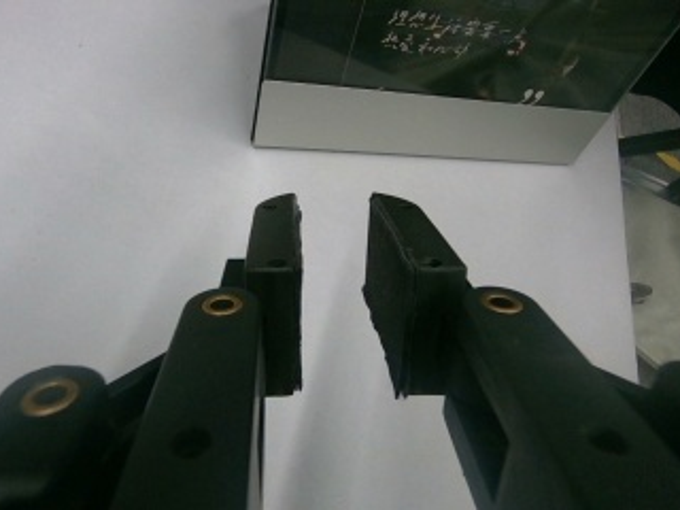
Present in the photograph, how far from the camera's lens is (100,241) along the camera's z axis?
14.8 centimetres

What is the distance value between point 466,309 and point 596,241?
0.172 meters

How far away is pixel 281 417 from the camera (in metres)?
0.140

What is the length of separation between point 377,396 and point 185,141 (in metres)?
0.119

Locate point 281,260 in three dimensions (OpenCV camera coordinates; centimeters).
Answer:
(-1.1, 0.1, 8.4)

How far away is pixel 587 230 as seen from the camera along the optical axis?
0.220 m

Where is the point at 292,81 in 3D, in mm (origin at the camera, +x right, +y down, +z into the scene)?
(-18, -63, 167)

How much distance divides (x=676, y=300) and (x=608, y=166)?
8.9 centimetres

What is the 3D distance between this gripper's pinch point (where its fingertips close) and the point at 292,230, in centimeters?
1.4

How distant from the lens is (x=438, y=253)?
86mm

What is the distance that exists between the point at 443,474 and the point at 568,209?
0.139 meters

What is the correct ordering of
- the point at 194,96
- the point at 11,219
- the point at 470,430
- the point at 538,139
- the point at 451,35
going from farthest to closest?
the point at 538,139
the point at 194,96
the point at 451,35
the point at 11,219
the point at 470,430

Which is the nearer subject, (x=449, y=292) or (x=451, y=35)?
(x=449, y=292)

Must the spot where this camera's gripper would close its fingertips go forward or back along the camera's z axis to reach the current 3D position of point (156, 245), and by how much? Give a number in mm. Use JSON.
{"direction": "forward", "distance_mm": 46}

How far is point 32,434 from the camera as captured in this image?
50mm

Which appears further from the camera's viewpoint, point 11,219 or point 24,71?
point 24,71

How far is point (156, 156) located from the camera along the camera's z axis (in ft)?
0.555

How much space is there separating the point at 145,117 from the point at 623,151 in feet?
3.985

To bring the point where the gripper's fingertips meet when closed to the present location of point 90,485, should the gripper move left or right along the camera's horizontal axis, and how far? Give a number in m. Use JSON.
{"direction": "left", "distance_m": 0.026}

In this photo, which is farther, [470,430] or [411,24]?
[411,24]

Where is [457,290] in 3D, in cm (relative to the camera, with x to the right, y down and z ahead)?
(2.1, 0.6, 8.3)

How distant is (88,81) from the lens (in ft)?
0.576

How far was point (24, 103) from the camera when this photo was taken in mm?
162

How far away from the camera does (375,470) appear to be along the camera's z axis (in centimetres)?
14.2

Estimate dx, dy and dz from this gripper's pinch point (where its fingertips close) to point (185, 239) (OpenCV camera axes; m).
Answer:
(-0.050, -0.001, 0.050)

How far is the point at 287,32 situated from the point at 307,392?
11.8 cm

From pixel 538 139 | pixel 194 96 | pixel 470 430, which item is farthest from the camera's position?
pixel 538 139
